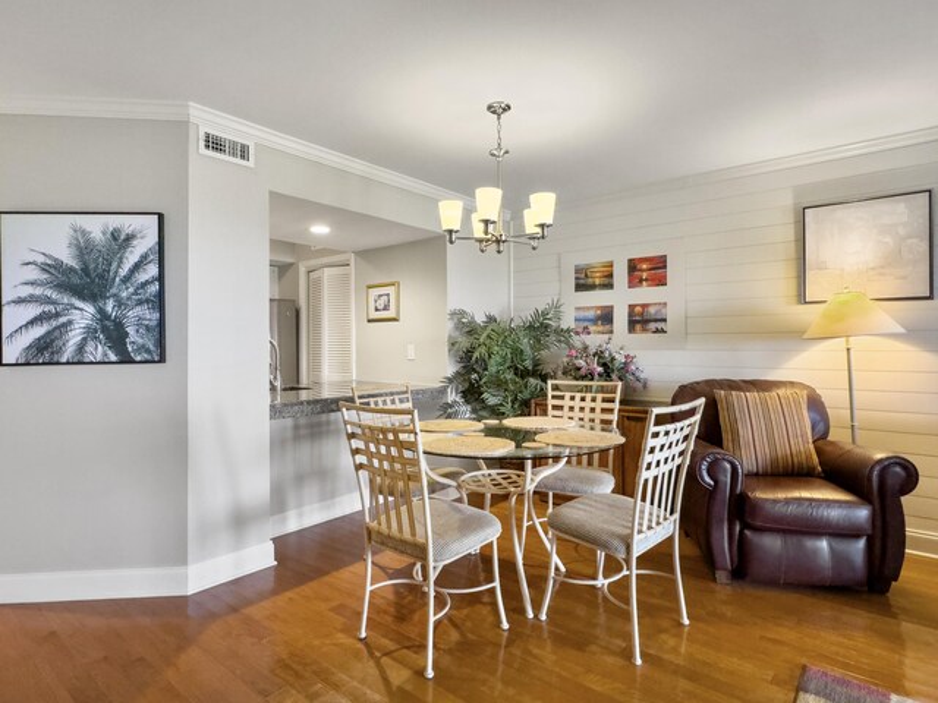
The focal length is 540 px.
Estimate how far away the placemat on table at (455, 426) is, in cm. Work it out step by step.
Edge pixels: (419, 425), (483, 426)
Physical span: about 34.2 cm
Span in pixels = sqrt((483 - 419)^2 + (426 - 425)^2) = 64 px
Depth = focal length * physical span / span in pixels = 540 * 34.2 / 64 = 288.6 cm
